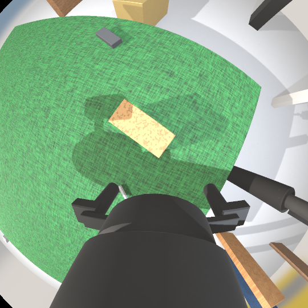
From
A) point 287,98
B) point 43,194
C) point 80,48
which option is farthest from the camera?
point 287,98

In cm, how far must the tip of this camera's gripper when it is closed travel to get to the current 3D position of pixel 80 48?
36.9

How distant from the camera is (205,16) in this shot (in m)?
0.952

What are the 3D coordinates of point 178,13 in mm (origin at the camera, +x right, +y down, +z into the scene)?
(248, -1675, 959)

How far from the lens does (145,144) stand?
0.608 ft

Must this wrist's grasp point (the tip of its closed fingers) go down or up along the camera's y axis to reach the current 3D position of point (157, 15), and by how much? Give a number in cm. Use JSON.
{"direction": "up", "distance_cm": 145.3}

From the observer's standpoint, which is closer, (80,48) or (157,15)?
(80,48)

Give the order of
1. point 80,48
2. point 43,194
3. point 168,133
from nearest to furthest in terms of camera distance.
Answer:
point 168,133 < point 80,48 < point 43,194

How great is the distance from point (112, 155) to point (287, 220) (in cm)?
280.4

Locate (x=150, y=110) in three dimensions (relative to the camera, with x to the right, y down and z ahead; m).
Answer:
(-0.007, -0.082, 0.247)

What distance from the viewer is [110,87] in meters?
0.242

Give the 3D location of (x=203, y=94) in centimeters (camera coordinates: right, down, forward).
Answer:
(9.9, -12.2, 24.3)

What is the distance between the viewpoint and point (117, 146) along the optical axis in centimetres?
25.5

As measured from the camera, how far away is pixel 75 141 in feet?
0.833

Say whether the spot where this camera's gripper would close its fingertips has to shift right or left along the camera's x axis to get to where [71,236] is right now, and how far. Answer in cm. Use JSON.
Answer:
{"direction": "left", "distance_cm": 24.5}

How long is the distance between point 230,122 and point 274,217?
2.119m

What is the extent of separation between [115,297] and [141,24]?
15.95 inches

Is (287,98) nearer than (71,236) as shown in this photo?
No

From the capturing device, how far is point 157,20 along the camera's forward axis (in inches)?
36.40

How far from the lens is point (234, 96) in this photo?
24.2cm

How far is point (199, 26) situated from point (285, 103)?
4.235ft

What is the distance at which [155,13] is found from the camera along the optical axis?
2.603 feet

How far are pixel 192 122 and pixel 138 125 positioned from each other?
118 millimetres

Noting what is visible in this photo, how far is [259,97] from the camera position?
1.073 metres

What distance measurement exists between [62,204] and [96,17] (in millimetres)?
519

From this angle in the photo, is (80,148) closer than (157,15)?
Yes

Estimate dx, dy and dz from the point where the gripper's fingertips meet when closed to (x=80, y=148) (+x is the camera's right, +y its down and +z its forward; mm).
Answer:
(-163, -48, 127)
